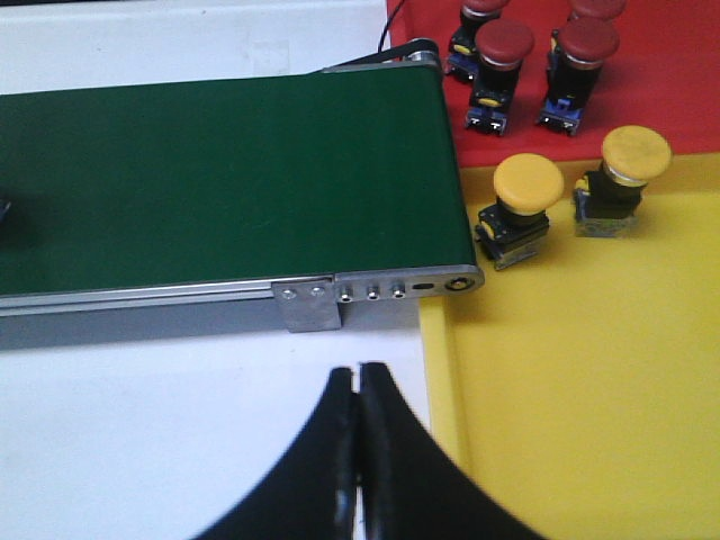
> Which side of centre, right or left, is the only one the yellow cap near <525, 180> is present in?
right
> Which half of the photo would a careless crop have to discard to lose the yellow cap near <525, 180>, right or left?
right
